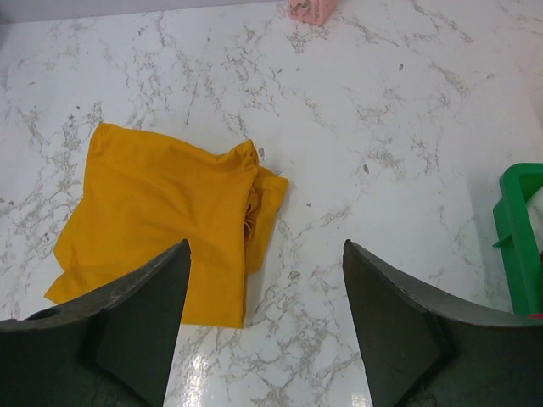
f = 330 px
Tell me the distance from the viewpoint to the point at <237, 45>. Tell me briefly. Around 0.522 meters.
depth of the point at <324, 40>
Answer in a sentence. The camera is 0.500 meters from the point at <324, 40>.
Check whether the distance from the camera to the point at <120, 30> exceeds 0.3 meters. Yes
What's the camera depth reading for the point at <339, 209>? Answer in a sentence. The camera is 0.367 meters from the point at <339, 209>.
